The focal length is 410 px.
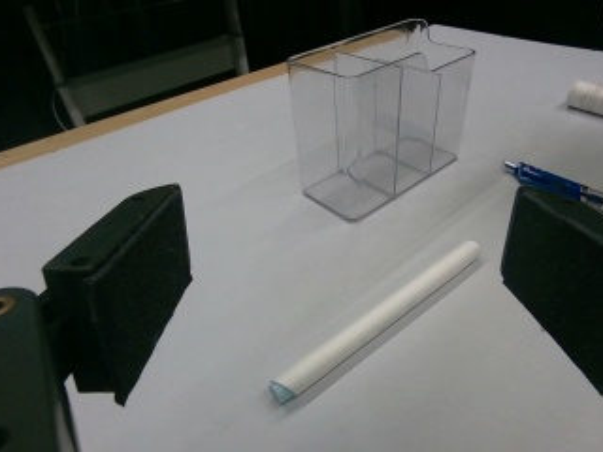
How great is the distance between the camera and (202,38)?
2071 mm

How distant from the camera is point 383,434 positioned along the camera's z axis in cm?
17.3

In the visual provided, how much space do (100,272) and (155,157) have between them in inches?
13.86

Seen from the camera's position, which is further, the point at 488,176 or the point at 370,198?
the point at 488,176

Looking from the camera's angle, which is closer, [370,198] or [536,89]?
[370,198]

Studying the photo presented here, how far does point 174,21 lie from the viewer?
1968mm

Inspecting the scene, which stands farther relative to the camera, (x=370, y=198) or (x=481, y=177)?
(x=481, y=177)

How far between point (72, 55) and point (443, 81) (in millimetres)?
1968

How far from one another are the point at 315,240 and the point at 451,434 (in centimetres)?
14.3

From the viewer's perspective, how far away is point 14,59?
1.49 metres

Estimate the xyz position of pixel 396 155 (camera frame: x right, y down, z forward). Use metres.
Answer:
(0.065, -0.048, 0.277)

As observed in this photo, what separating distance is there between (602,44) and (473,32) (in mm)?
285

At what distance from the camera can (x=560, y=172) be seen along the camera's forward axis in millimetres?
308

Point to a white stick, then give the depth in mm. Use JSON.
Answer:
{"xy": [379, 319], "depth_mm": 209}

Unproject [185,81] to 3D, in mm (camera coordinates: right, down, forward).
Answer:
(-523, -653, 1870)

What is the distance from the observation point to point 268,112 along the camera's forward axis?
1.487 feet

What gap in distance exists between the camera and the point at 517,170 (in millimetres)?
306

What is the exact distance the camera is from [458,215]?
28.1 centimetres

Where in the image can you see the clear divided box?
(383,113)
